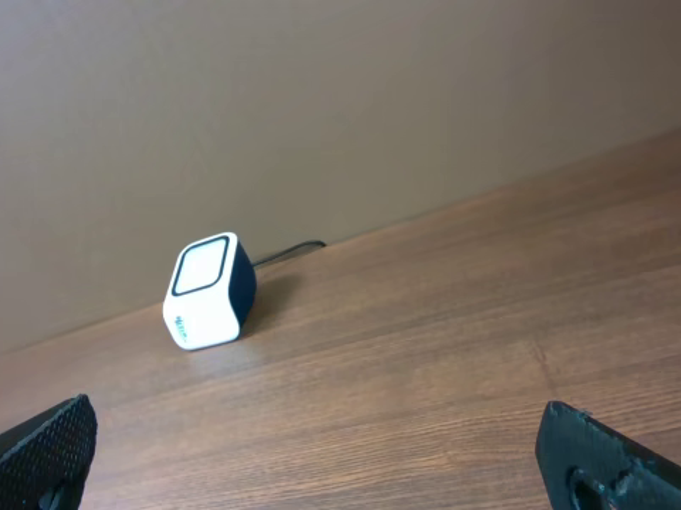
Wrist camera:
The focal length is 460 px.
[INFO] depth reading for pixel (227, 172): 60.1 centimetres
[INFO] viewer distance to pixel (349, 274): 55.1 centimetres
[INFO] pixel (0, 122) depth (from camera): 57.5 centimetres
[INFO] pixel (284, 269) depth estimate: 63.0 centimetres
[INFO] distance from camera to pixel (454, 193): 60.5 centimetres
